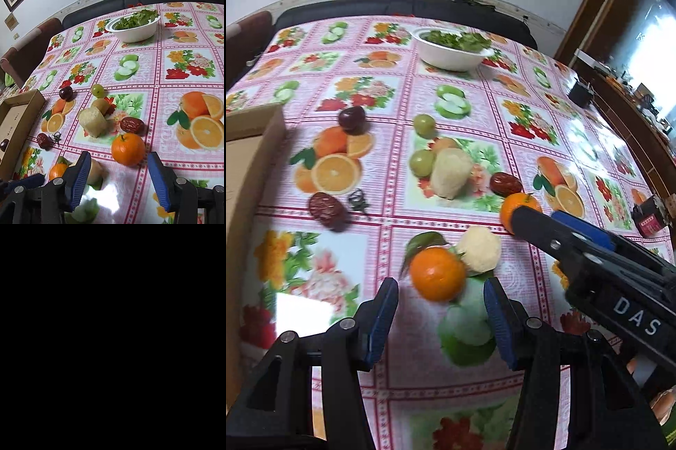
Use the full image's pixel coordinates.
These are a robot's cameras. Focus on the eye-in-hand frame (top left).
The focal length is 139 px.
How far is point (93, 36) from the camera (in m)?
0.42
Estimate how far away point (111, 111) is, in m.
0.21
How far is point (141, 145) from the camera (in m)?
0.14
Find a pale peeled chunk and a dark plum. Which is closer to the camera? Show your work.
Pale peeled chunk: pixel (93, 121), depth: about 17.2 cm
Dark plum: pixel (66, 93), depth: about 25.5 cm
Compare the depths: 17.2 < 25.5
Closer to the camera: pale peeled chunk
